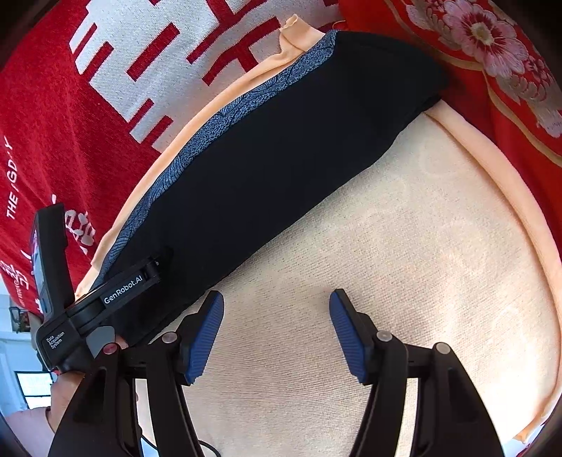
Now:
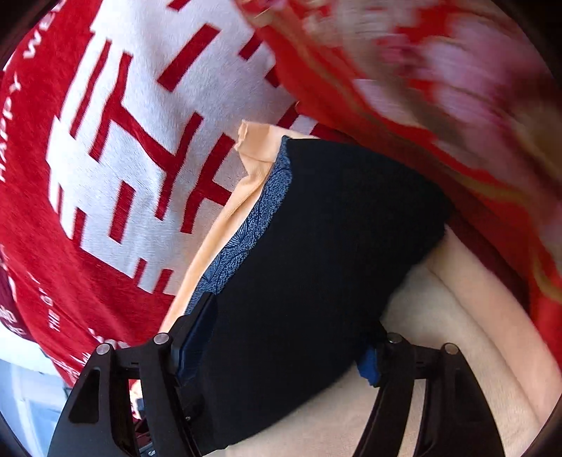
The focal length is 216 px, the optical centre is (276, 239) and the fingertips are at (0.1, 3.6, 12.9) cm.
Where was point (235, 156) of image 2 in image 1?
[274, 37]
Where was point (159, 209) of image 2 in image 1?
[194, 52]
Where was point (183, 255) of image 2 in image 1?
[189, 105]
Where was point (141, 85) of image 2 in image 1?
out of view
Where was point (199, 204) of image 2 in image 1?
[228, 62]
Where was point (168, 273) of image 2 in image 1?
[167, 122]
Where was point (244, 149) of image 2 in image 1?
[287, 32]
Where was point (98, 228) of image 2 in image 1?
[119, 63]
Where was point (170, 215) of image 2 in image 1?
[201, 60]
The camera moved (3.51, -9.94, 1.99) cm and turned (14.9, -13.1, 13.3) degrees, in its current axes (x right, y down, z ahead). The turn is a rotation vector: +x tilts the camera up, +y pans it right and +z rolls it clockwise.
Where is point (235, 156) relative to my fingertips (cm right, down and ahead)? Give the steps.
In image 1: (274, 37)
Lens distortion: too large to triangulate
Estimated depth ~ 19.8 cm
Right of the camera ~ -4.1 cm
Down from the camera ~ -8.1 cm
From the fingertips = (right, down, depth) - fingertips = (-4.1, -8.1, 19.8) - (0.1, 3.6, 12.9) = (-4.2, -11.7, 6.9) cm
If I closed now, would that point be between the fingertips? no
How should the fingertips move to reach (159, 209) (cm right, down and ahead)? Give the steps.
In image 1: (194, 52)
Lens distortion: too large to triangulate
Estimated depth ~ 19.9 cm
Right of the camera ~ -12.2 cm
Down from the camera ~ -3.2 cm
From the fingertips = (right, down, depth) - fingertips = (-12.2, -3.2, 19.9) - (0.1, 3.6, 12.9) = (-12.3, -6.8, 7.0) cm
If I closed now, would that point be between the fingertips? no
